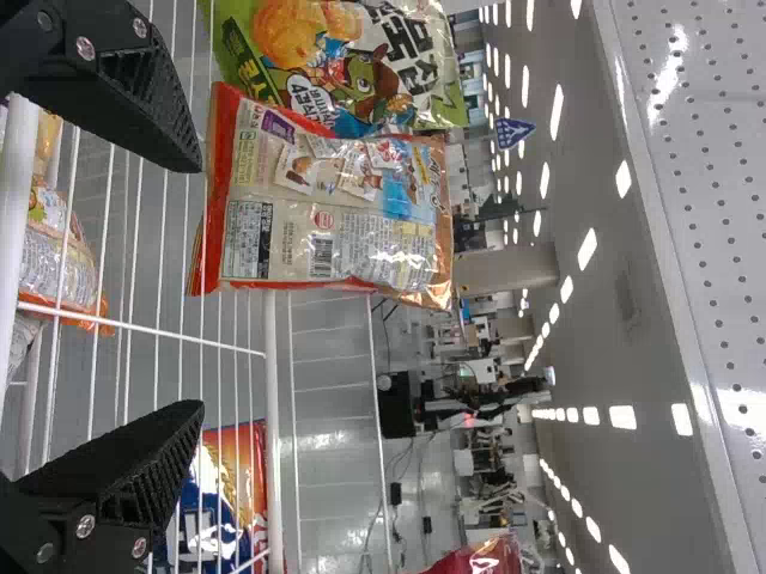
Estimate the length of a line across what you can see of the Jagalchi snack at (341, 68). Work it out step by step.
Physical size ≈ 22.7 cm
Opposite edges: (220, 68), (457, 68)
Size in pixels = 457 - 220 = 237 px
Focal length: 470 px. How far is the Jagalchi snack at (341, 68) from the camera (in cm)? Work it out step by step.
Depth = focal length · physical size / size in pixels = 470 · 22.7 / 237 = 45.0 cm
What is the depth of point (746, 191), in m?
0.381
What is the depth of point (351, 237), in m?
0.381
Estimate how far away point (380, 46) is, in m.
0.433
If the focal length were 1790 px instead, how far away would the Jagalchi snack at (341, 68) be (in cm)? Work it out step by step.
Depth = focal length · physical size / size in pixels = 1790 · 22.7 / 237 = 171.4 cm
